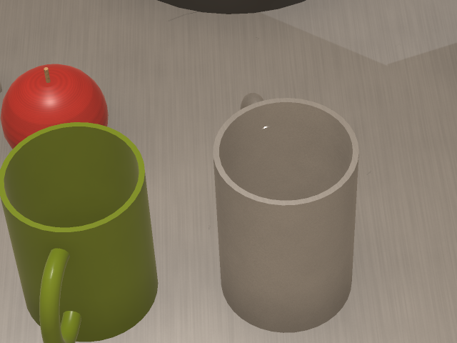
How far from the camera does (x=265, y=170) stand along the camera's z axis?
0.75 meters

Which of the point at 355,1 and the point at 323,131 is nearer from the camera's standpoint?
the point at 323,131

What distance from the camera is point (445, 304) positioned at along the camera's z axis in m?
0.75

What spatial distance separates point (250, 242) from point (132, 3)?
284 millimetres

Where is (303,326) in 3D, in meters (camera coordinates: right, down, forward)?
(0.040, 0.083, 0.740)

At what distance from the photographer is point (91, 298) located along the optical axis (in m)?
0.71

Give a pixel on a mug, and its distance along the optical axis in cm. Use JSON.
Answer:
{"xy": [288, 240], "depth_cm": 68.4}

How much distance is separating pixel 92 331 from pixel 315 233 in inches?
5.44

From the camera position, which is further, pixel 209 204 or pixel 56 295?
pixel 209 204

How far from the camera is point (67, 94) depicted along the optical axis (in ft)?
2.59

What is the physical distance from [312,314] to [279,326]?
19 mm

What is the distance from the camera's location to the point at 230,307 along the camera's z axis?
0.75 m

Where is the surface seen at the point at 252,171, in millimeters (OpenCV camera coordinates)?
(13, 0, 742)

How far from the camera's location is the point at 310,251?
2.275 feet

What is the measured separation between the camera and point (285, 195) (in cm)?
76.4

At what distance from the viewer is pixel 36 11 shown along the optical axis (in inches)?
36.28

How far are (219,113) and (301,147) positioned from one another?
13.0 centimetres

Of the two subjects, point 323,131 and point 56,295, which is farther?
point 323,131
